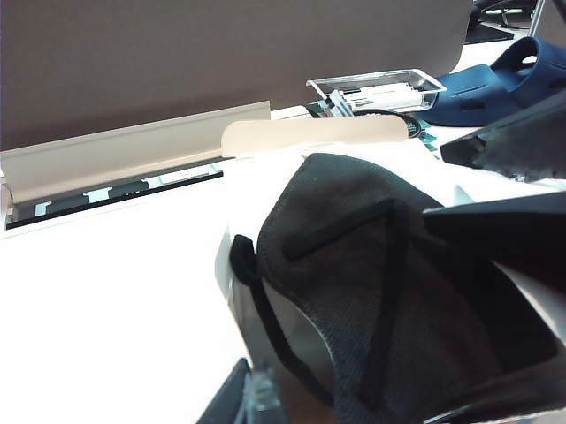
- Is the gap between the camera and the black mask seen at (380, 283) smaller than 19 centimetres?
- yes
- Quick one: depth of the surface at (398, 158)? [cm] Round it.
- 23 centimetres
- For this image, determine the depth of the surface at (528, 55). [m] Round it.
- 0.65 metres
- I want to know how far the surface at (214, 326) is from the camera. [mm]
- 342 millimetres
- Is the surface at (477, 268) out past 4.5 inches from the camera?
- yes
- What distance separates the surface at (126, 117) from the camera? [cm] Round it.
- 57 centimetres
